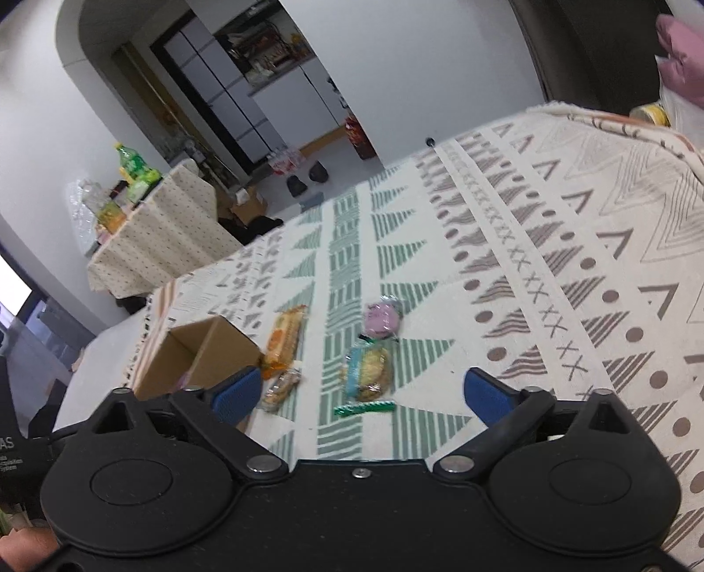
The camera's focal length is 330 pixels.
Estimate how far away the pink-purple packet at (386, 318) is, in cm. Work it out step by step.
Actual size ≈ 4.2 cm
Endpoints: (364, 317), (402, 320)
Apparent size = √((402 - 364)² + (320 - 317)²) = 38 px
Distance = focal length · actual size / apparent size = 330 · 4.2 / 38 = 36.5 cm
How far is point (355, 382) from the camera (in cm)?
30.3
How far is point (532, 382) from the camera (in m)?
0.235
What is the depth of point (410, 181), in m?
0.555
